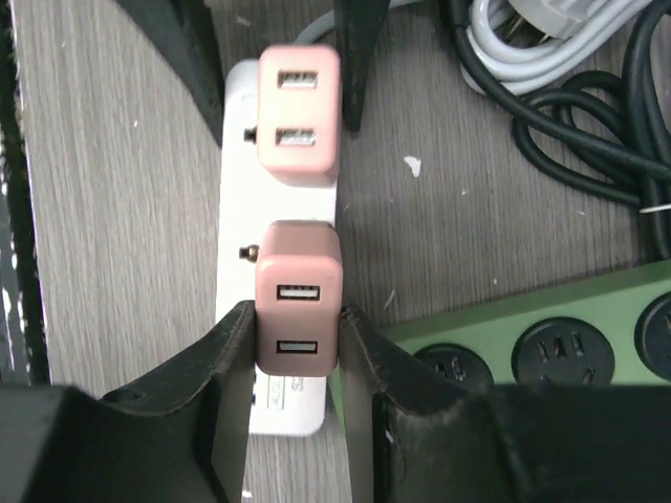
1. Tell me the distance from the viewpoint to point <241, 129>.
18.5 cm
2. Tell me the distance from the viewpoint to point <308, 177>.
15.6 cm
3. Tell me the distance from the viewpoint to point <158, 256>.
22.0 cm
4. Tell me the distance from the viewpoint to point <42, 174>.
21.7 cm
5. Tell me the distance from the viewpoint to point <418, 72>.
21.7 cm
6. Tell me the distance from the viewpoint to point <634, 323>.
17.7 cm
